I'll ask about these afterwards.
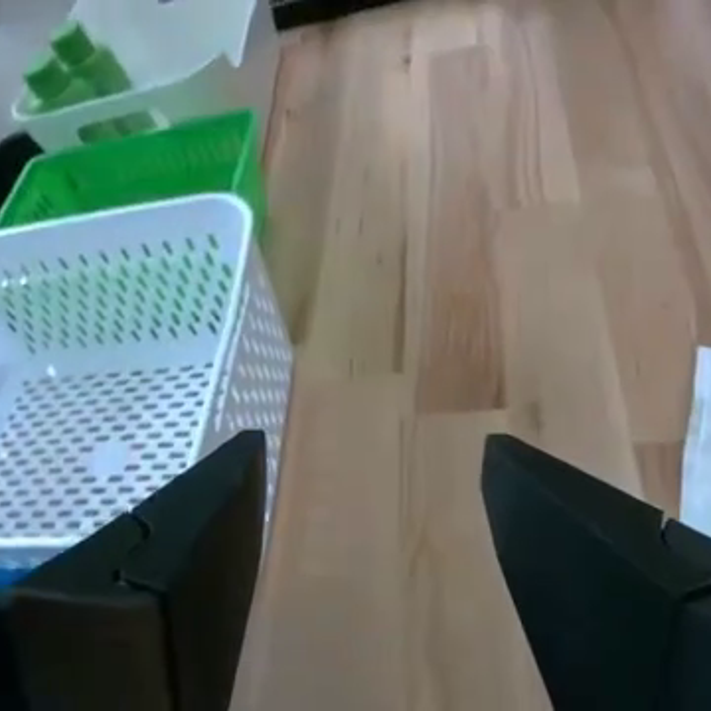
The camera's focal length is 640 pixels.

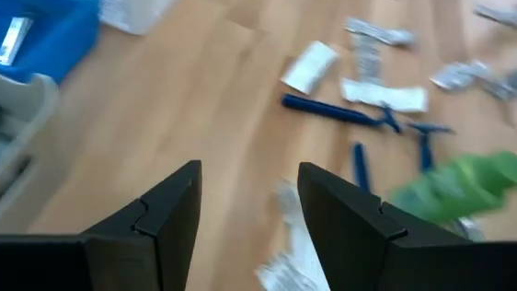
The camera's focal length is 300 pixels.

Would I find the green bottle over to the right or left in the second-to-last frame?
left
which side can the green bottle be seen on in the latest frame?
right
